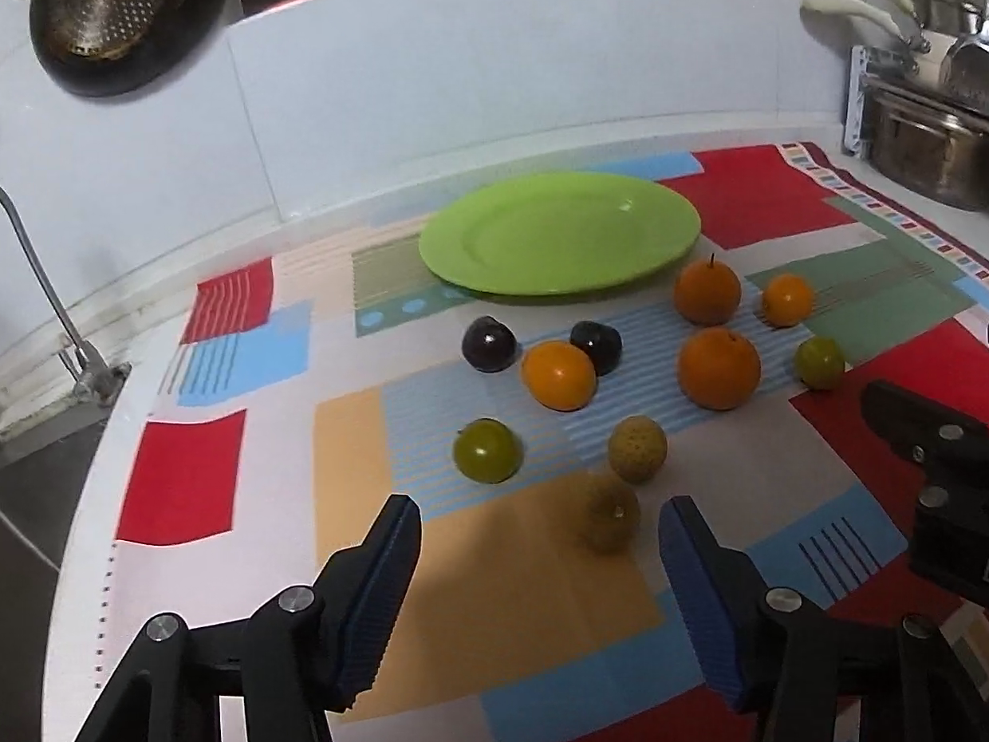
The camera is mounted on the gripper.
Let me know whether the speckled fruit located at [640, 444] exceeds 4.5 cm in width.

No.

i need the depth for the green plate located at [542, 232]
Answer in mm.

Approx. 384 mm.

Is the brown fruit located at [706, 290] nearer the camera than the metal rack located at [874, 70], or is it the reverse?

The brown fruit.

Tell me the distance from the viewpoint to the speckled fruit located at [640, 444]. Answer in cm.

Approx. 19.4 cm.

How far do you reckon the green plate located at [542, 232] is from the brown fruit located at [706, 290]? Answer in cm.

Approx. 16.6 cm.

